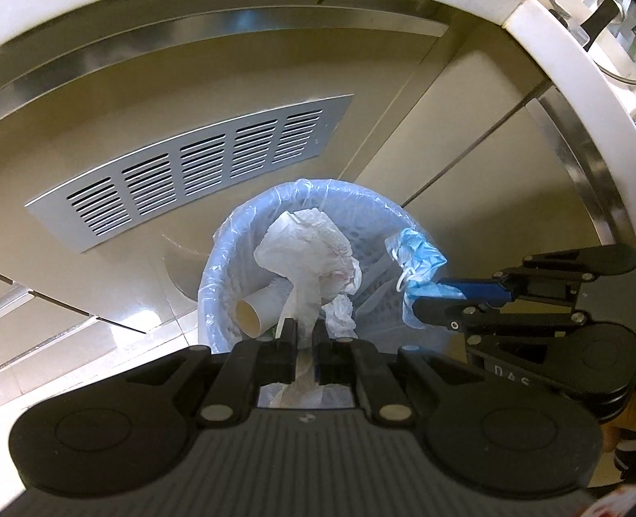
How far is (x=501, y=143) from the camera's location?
213 mm

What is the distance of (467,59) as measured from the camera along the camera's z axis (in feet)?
0.643

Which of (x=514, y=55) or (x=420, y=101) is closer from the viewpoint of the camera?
(x=514, y=55)

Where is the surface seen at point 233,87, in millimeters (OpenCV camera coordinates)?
(-43, -88, 135)

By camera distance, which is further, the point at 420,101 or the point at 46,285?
the point at 420,101

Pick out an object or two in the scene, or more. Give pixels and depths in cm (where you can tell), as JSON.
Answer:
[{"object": "clear bluish bag", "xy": [225, 254]}, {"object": "silver vent grille", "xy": [192, 168], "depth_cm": 18.1}, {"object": "cardboard tube", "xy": [257, 307], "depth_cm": 34.4}, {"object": "crumpled blue face mask", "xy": [417, 258], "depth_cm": 21.2}]

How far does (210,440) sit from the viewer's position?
51mm

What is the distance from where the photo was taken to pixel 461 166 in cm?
26.0

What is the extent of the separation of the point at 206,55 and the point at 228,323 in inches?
7.69

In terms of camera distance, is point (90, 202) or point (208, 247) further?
point (208, 247)

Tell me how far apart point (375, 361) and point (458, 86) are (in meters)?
0.249

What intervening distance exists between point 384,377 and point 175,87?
14.2cm

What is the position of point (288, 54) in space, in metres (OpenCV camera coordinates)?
(-0.014, -0.105, 0.132)

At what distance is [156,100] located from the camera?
11.3 cm

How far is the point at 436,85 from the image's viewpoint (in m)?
0.236

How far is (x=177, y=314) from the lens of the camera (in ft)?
1.687

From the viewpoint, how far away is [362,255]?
363 millimetres

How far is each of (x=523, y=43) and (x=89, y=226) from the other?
12.60 inches
